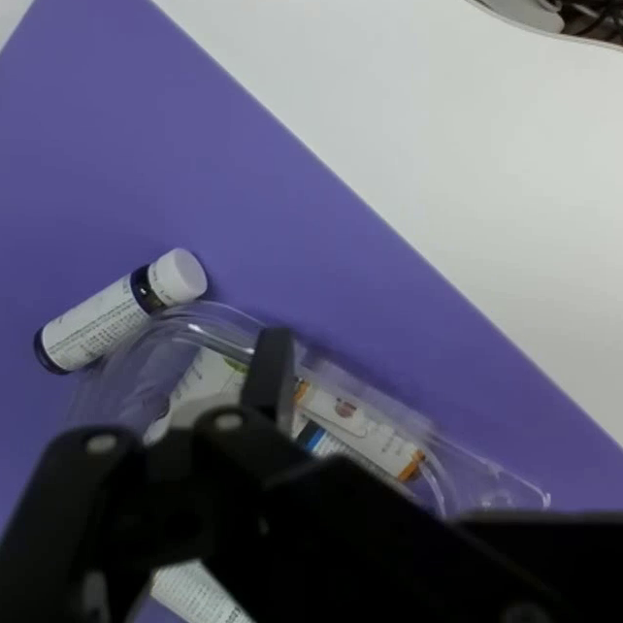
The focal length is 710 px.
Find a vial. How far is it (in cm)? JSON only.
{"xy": [163, 284], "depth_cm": 28.4}
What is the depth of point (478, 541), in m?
0.082
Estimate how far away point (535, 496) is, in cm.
29.8
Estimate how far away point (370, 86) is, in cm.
27.6
